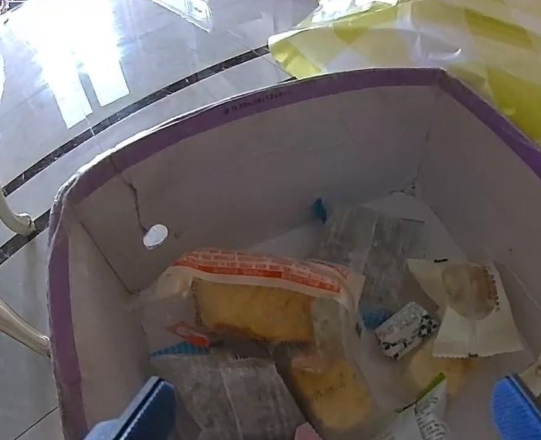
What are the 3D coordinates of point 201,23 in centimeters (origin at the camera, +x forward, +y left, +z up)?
(208.2, 45.3, 118.5)

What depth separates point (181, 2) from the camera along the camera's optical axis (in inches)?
92.62

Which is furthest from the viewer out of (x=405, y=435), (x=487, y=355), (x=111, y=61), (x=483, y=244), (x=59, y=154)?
(x=111, y=61)

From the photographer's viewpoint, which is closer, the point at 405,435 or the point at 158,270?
the point at 405,435

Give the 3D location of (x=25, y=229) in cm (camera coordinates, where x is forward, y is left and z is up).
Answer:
(120.3, 90.4, -0.1)

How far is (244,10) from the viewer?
84.49 inches

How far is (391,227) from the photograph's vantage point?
0.257 metres

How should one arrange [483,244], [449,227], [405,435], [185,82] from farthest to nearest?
[185,82] > [449,227] > [483,244] > [405,435]

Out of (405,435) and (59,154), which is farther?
(59,154)

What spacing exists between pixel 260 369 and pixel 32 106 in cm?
217.5

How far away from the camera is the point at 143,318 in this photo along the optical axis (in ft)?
0.746

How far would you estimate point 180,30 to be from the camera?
2038 mm

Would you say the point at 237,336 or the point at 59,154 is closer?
the point at 237,336

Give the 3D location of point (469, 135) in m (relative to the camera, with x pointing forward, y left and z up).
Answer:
(0.225, -0.128, 0.059)

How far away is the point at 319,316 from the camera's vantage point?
19.5 cm

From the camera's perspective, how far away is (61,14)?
2.688 m

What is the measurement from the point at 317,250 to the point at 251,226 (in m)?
0.054

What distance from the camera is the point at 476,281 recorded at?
8.65 inches

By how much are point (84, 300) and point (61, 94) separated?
2.051 meters

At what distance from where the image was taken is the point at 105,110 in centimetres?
160.9

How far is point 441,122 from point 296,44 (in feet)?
0.576

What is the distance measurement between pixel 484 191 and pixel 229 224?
17.8 cm

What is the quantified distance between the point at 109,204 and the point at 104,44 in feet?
7.836
